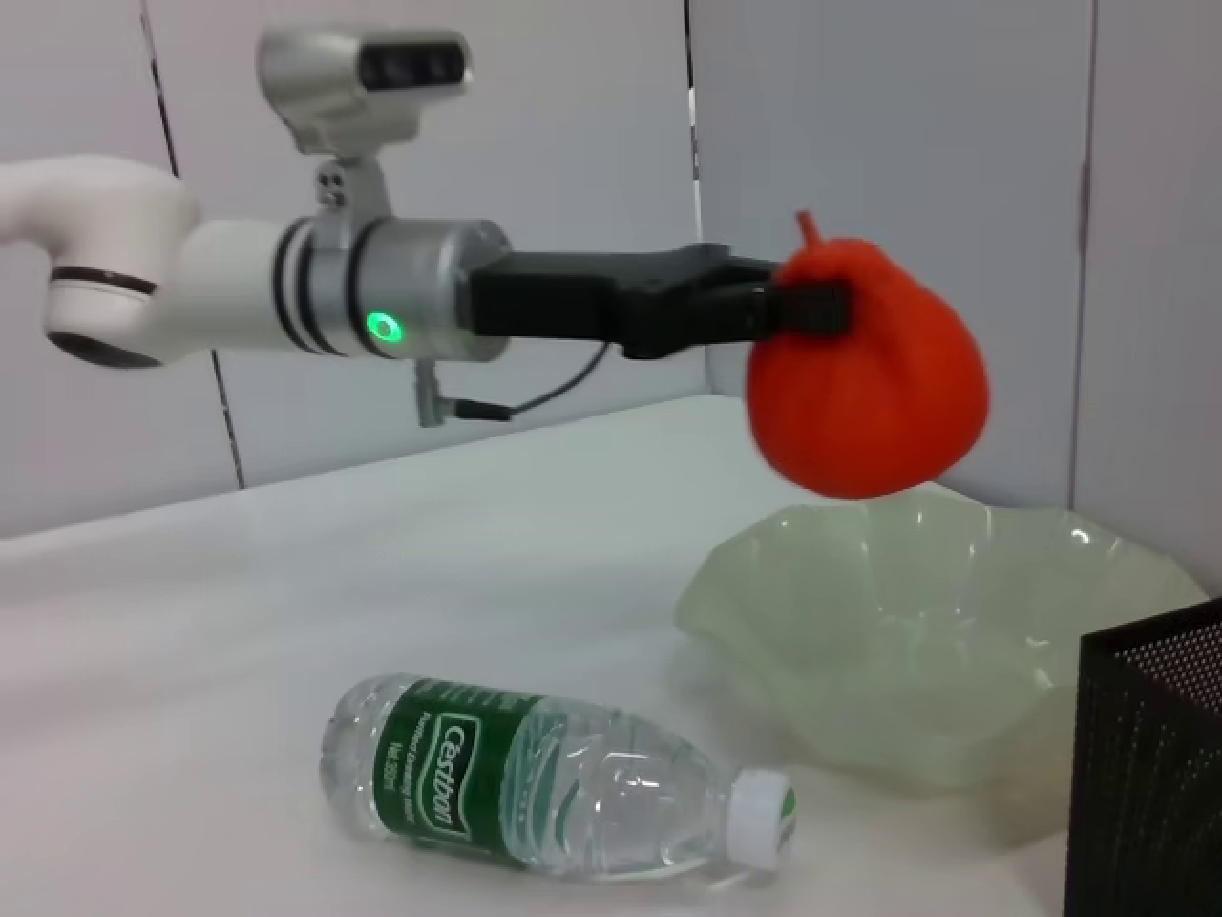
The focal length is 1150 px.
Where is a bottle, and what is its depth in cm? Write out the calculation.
Pixel: (552, 803)
Endpoints: (324, 737), (789, 836)
Size in the image = sqrt((789 - 324)**2 + (836 - 737)**2) = 475 px
True size ~ 17.7 cm
Depth = focal length * true size / size in the image = 1150 * 17.7 / 475 = 42.9 cm
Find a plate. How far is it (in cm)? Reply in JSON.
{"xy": [917, 650], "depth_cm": 56.2}
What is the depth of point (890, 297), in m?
0.40
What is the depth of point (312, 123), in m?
0.44
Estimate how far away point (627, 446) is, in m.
0.90
